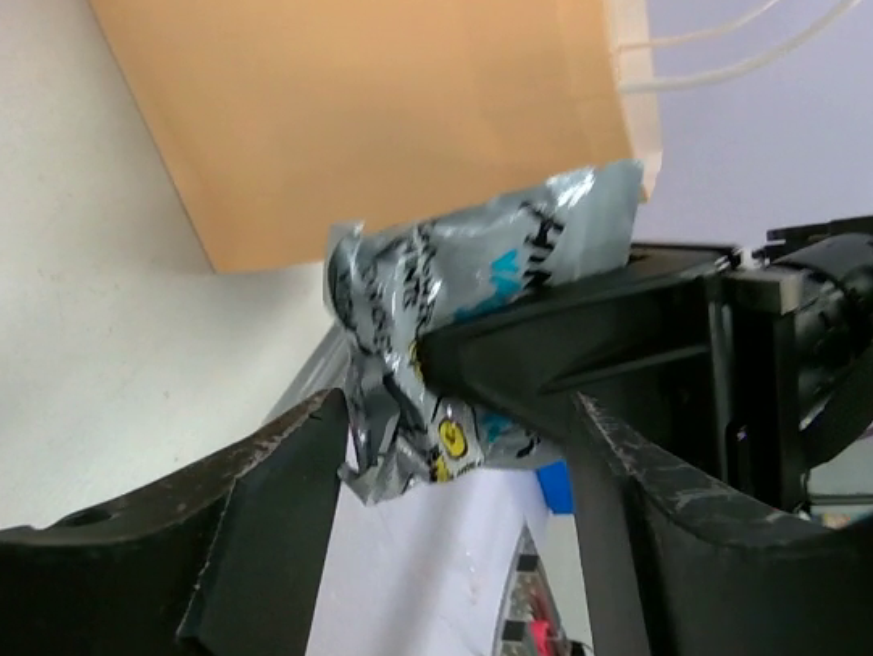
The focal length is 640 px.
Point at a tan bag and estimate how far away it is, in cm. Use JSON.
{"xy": [321, 83], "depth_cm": 30.0}
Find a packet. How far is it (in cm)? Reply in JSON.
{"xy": [400, 281], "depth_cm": 14.5}
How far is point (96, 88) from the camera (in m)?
0.330
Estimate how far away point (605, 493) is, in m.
0.102
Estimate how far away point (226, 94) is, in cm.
32.6
